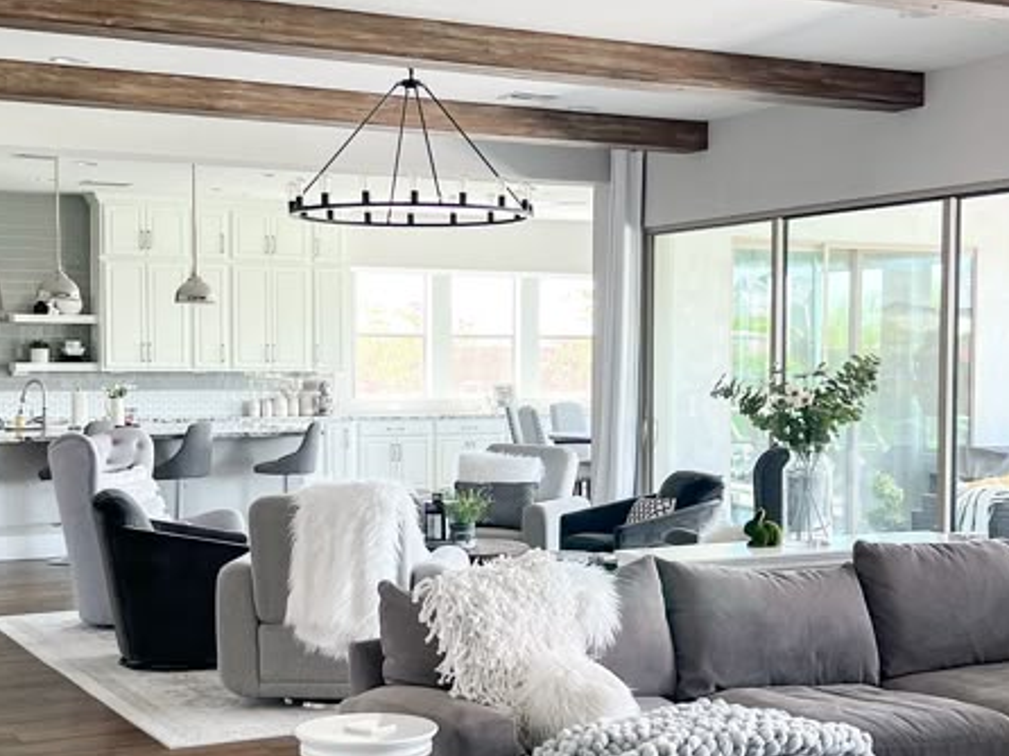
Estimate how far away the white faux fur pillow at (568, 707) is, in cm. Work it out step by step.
Edges: (514, 722), (629, 688)
Real size ≈ 28.2 cm
Size in pixels = √((629 - 514)² + (722 - 688)²) = 120 px
Focal length ≈ 1680 px
Depth = focal length · real size / size in pixels = 1680 · 28.2 / 120 = 394.8 cm
